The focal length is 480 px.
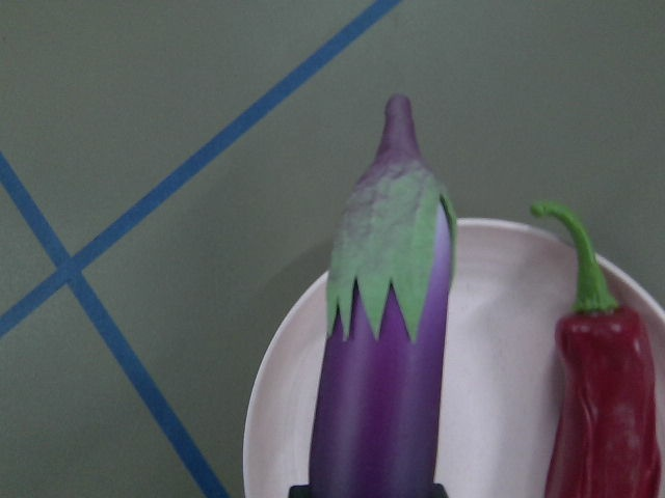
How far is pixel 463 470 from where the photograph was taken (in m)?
0.226

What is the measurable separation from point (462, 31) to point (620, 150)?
0.342 feet

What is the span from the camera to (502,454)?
0.224m

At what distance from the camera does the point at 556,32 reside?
25.7 cm

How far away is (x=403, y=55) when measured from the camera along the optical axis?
0.267m

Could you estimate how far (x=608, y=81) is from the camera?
25.0 centimetres

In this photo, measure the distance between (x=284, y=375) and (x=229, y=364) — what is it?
37mm

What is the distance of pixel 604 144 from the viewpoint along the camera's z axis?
0.245 m

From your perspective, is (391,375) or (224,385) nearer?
(391,375)

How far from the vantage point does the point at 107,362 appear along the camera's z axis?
26.3 centimetres

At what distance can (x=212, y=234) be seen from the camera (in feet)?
0.874

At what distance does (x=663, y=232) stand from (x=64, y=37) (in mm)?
357

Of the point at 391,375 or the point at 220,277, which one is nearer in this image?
the point at 391,375

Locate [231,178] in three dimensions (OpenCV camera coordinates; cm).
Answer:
(-5.7, -4.0, 27.0)

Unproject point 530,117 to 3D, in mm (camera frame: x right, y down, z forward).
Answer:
(103, -70, 252)

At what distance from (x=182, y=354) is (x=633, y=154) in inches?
10.02

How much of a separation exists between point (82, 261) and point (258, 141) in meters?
0.121

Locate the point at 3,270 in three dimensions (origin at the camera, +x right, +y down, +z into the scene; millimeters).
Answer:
(-192, 11, 280)

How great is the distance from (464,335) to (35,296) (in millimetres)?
238

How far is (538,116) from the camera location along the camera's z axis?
0.251m

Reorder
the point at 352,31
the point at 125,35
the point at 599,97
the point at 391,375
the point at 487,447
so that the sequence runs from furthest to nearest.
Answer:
the point at 125,35 → the point at 352,31 → the point at 599,97 → the point at 487,447 → the point at 391,375

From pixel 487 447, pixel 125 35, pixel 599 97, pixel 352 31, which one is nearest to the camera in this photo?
pixel 487 447

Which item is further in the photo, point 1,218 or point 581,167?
point 1,218
